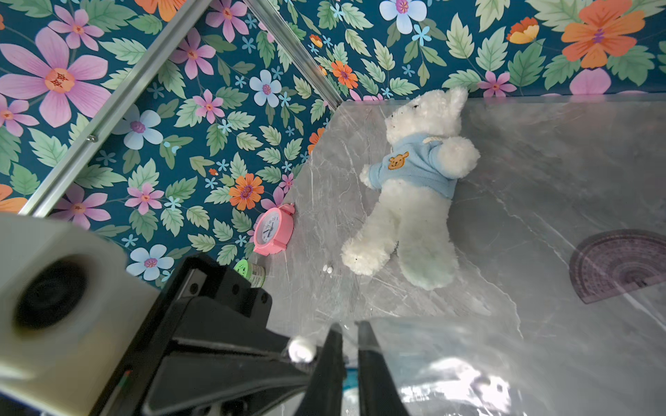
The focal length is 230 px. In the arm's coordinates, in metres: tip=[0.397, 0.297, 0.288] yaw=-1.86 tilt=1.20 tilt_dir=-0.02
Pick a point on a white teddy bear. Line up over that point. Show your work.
White teddy bear: pixel (433, 156)
Where the gripper would land: (475, 375)
Gap right in the picture ≈ 0.036 m (measured parallel to the ground, though from here the point appears left of the landing spot)
Gap up in the picture ≈ 0.225 m
Picture right, in the arm's axes = (cos(yaw), sin(yaw)) = (cos(-1.86), sin(-1.86)) = (-0.285, -0.958)
Picture up, in the arm's axes = (-sin(yaw), cos(yaw)) = (0.958, -0.285)
Move = gap right * picture right + gap up * picture up = 0.036 * (-0.285, -0.958) + 0.225 * (0.958, -0.285) = (0.205, -0.099) m
New position = tip + move = (0.397, 0.297) + (0.205, -0.099) = (0.602, 0.198) m
Length of the move = sqrt(0.205^2 + (-0.099)^2) = 0.228 m
Lined up before moving (within 0.02 m)? 0.228 >= 0.02, so no
